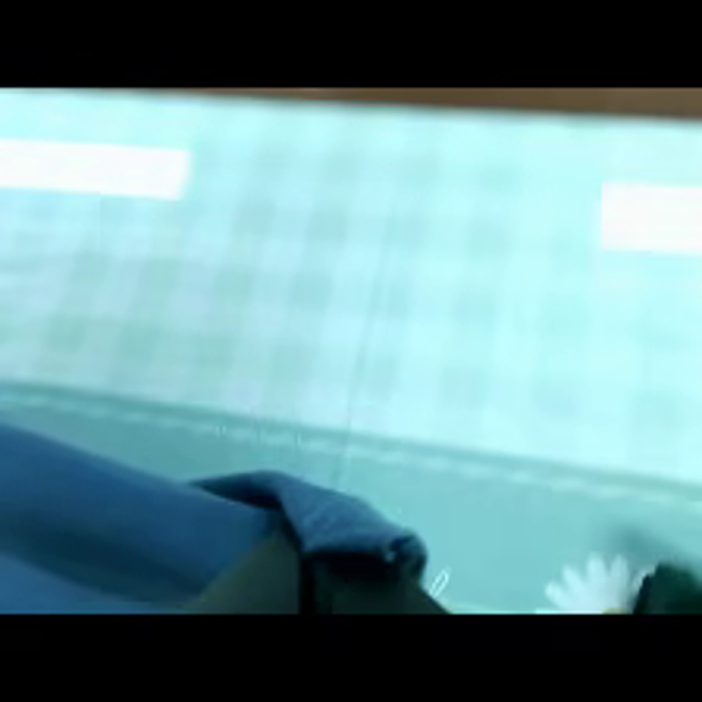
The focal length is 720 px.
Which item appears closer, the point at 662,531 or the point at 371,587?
the point at 371,587

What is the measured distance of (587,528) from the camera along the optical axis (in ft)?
1.848

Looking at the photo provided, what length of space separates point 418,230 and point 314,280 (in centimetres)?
10.9

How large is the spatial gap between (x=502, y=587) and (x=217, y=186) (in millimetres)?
472

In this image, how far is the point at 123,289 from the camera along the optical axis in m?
0.715

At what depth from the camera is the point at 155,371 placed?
67.7 cm

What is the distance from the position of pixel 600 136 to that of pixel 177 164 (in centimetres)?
41.9

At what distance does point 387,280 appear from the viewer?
670 millimetres

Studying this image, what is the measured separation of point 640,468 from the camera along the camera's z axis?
0.574 m

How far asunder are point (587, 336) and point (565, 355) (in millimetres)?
26

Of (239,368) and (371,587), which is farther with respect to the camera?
(239,368)

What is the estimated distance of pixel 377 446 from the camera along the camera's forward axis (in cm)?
61.5

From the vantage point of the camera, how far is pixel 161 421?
0.657 m

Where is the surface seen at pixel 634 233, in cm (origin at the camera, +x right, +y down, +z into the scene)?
(29.4, -14.0, 64.2)

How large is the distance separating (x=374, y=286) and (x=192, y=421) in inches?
8.23

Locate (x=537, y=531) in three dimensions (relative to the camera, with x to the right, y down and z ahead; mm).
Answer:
(184, 111, 569)

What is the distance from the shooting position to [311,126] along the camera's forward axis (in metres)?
0.740

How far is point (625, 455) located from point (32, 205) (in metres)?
0.634

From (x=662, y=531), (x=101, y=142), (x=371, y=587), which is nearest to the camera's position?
(x=371, y=587)

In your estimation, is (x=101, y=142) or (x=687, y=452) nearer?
(x=687, y=452)

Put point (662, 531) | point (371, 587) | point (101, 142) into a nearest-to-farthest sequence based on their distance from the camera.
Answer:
point (371, 587) < point (662, 531) < point (101, 142)

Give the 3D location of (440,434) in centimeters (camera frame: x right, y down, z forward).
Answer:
(11.5, 3.7, 61.0)

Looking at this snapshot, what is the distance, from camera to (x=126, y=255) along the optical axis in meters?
0.729
